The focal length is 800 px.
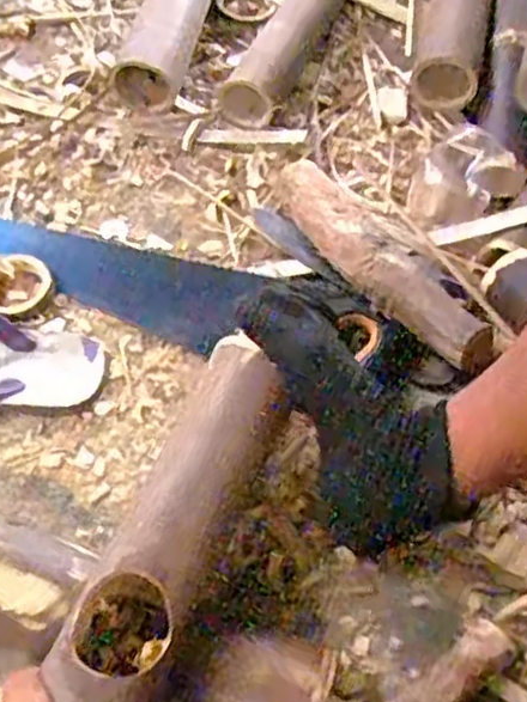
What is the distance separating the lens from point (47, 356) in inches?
28.34

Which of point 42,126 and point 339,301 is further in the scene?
point 42,126

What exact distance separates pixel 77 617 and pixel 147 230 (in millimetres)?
404

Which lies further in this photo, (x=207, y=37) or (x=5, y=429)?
(x=207, y=37)

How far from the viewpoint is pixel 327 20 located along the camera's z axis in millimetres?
988

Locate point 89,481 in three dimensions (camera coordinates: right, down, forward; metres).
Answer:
(-0.146, 0.109, 0.675)

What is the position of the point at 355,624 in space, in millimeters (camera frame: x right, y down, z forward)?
(70, 211, 638)

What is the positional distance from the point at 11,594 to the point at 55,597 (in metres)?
0.032

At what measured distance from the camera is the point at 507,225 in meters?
0.796

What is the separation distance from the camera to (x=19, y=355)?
2.350 ft

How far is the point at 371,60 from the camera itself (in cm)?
96.1

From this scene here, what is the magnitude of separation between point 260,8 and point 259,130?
244 mm

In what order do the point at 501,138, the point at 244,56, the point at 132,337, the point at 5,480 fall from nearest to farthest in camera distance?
the point at 5,480
the point at 132,337
the point at 501,138
the point at 244,56

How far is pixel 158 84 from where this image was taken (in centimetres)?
88.5

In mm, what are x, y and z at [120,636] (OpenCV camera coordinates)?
(-96, 191, 549)

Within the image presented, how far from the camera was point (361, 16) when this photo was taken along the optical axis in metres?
1.010

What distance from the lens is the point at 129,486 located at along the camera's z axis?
2.221 feet

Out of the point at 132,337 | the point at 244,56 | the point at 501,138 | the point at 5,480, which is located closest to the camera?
the point at 5,480

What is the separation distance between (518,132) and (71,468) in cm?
56.1

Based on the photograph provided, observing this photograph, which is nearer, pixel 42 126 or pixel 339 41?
pixel 42 126

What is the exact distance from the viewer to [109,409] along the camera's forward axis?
0.710 metres

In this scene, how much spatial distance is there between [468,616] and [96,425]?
340mm

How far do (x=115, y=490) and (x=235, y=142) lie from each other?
40.4 cm
